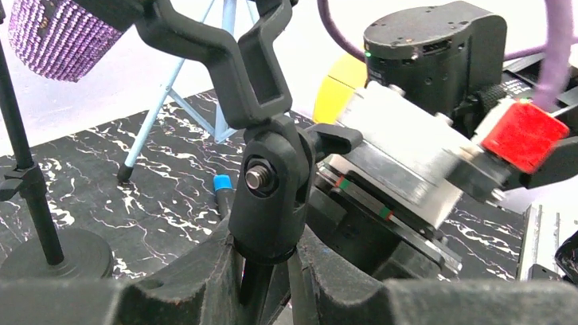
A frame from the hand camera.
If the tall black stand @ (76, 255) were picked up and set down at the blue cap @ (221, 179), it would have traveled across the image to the right.
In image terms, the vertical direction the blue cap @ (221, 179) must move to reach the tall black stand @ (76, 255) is down.
